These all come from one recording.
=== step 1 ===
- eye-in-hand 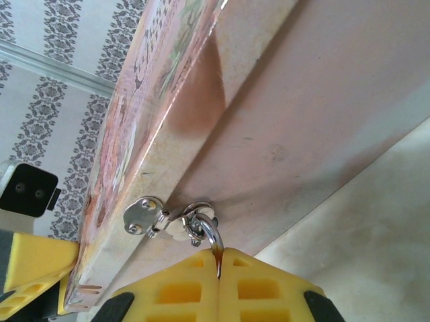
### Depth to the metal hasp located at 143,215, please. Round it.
9 cm

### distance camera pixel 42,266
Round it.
16 cm

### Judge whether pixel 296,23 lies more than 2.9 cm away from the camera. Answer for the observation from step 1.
yep

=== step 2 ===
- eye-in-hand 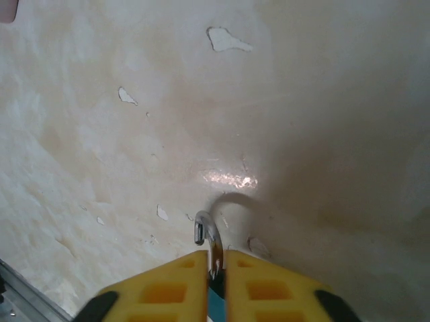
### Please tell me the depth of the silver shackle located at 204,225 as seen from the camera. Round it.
10 cm

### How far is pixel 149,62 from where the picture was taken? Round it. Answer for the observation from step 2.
10 cm

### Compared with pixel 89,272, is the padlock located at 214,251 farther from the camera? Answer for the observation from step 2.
nope

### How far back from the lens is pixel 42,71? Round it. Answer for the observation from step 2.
14 cm

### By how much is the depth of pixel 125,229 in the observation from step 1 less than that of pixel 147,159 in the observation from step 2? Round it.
2 cm

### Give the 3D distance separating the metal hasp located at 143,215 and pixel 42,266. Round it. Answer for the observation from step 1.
11 cm

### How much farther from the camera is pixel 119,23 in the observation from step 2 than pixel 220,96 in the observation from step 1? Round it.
4 cm

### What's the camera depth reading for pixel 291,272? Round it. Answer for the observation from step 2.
7 cm

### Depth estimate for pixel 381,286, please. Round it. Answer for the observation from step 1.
9 cm

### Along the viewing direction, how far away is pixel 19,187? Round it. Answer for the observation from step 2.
21 cm

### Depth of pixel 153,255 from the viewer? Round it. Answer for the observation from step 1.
13 cm

